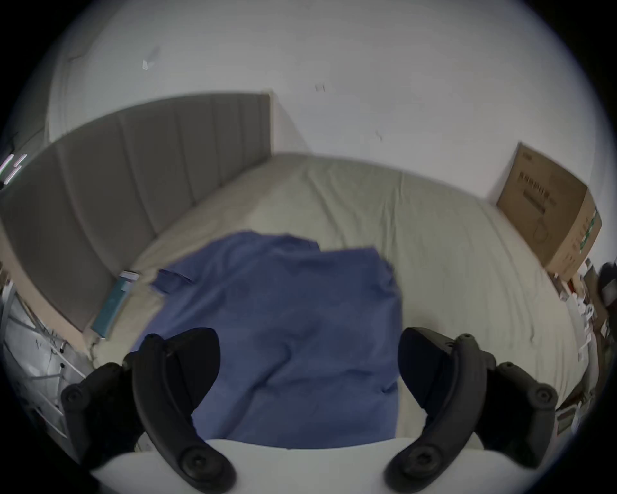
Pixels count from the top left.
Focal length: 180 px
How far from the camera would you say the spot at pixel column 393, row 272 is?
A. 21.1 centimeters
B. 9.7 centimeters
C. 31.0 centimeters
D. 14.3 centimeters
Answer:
C. 31.0 centimeters
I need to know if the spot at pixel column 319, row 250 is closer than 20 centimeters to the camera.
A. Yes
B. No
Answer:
B. No
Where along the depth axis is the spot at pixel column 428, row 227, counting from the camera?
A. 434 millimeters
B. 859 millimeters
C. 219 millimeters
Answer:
A. 434 millimeters
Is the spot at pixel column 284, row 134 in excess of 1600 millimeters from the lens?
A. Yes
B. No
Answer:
B. No
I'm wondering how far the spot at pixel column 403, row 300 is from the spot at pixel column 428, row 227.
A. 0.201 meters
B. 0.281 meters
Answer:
B. 0.281 meters
